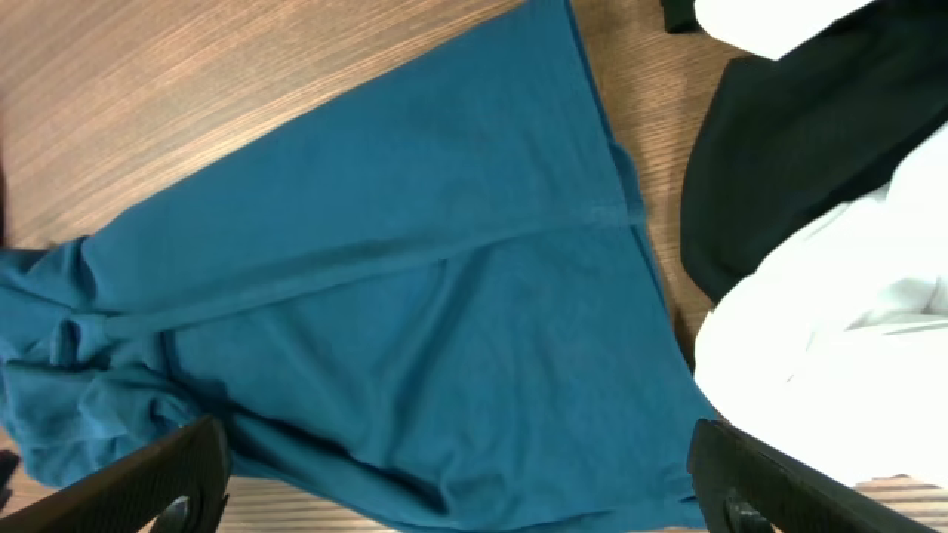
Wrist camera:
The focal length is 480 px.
As viewed by the camera, the gripper fingers sit, relative to the dark garment at (x=821, y=116), on the left.
In the camera's frame, moving the teal fabric at (x=376, y=293) to where the dark garment at (x=821, y=116) is takes 23.0 cm right, 9.0 cm up and 14.2 cm back.
